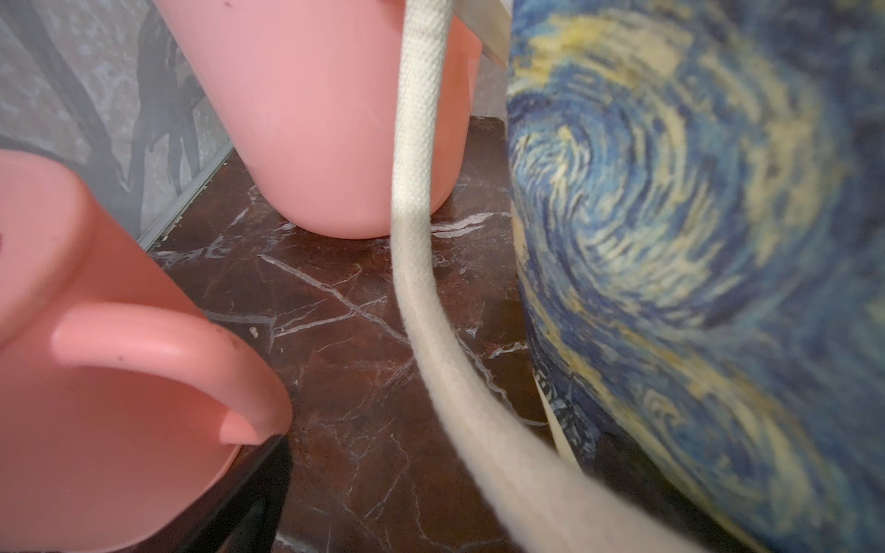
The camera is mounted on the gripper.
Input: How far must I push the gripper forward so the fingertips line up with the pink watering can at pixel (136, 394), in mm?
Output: approximately 8 millimeters
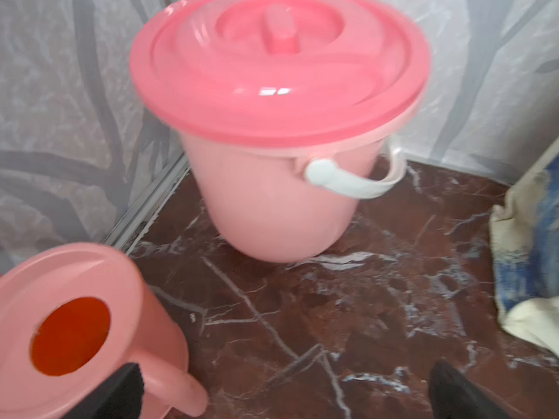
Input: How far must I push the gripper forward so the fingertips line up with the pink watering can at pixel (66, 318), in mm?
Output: approximately 62 millimeters
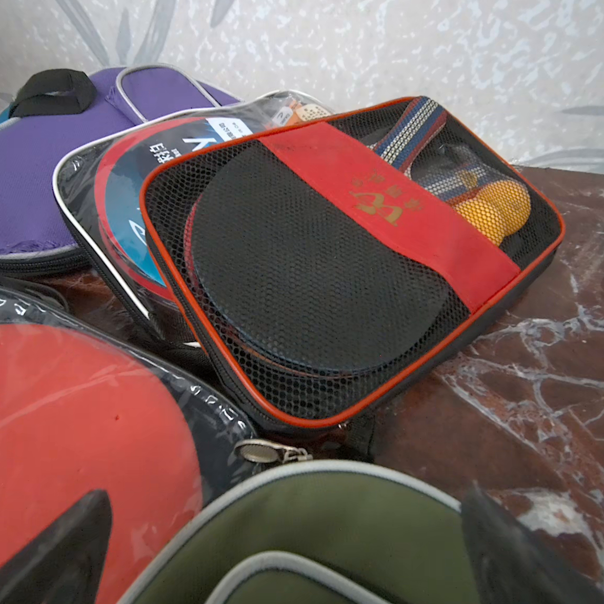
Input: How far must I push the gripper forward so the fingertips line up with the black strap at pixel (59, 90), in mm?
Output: approximately 258 millimeters
